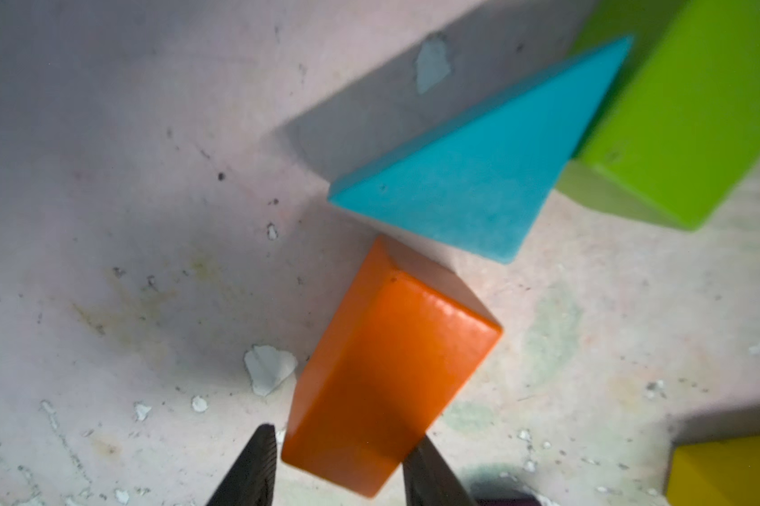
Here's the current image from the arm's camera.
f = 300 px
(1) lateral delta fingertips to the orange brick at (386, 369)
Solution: 0.4 in to the right
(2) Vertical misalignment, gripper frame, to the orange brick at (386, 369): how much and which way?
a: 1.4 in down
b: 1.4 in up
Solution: b
